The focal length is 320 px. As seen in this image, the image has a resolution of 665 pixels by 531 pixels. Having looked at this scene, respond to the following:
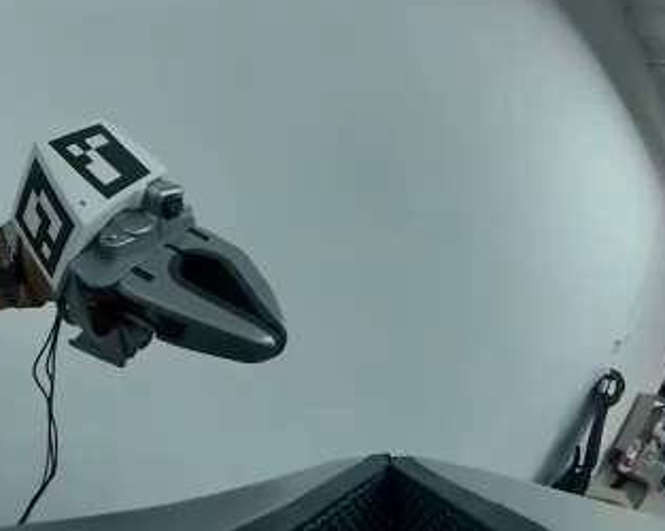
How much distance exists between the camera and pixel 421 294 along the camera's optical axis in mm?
733

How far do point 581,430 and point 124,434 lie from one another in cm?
202.4

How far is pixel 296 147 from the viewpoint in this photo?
0.58 meters

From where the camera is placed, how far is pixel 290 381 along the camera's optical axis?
66.7cm

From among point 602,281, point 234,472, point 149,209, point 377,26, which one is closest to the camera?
point 149,209

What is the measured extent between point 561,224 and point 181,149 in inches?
40.74

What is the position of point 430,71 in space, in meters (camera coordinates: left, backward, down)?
(-0.194, -0.621, -0.423)

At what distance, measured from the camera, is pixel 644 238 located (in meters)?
1.13

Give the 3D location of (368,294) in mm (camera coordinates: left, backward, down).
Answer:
(-77, -686, 61)

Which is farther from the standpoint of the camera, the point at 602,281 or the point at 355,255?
the point at 602,281

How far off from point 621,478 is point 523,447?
873 millimetres

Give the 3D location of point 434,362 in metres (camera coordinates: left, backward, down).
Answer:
(-0.266, -0.794, 0.256)

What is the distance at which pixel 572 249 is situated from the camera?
35.84 inches

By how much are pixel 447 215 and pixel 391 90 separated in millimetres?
300

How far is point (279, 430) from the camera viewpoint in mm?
683

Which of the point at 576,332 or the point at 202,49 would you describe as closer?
the point at 202,49

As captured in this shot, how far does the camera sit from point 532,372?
0.98 metres

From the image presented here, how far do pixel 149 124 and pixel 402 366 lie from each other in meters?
0.72

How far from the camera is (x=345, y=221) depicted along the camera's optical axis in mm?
636

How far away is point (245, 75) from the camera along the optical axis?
1.712ft

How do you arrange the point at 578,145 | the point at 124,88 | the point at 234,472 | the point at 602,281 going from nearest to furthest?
1. the point at 124,88
2. the point at 234,472
3. the point at 578,145
4. the point at 602,281

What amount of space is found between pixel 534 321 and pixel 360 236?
2.294 ft

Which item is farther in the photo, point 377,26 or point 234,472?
point 234,472
